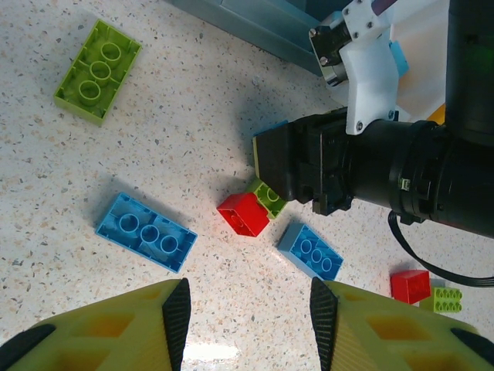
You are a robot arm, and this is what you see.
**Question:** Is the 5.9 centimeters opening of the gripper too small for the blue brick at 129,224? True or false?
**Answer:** False.

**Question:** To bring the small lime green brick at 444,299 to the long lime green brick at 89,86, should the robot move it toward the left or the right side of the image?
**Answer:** Left.

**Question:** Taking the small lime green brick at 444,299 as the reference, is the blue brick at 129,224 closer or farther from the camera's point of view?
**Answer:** Closer.

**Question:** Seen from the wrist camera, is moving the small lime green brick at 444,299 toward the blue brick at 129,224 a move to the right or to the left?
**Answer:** Left.

